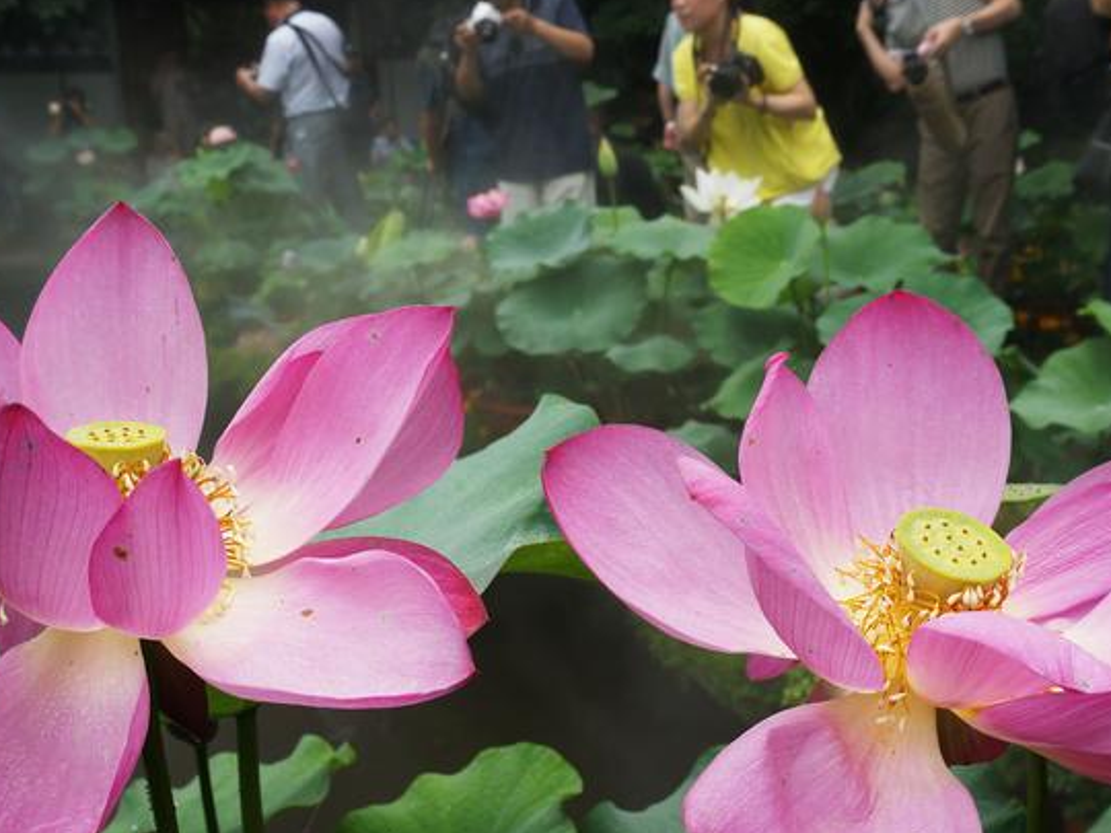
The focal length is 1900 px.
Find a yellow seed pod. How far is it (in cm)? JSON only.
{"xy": [949, 550], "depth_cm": 51.7}
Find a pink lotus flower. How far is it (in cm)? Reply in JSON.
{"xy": [138, 527], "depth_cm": 44.1}
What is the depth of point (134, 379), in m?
0.55
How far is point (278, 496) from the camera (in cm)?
52.0
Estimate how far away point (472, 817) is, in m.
0.82
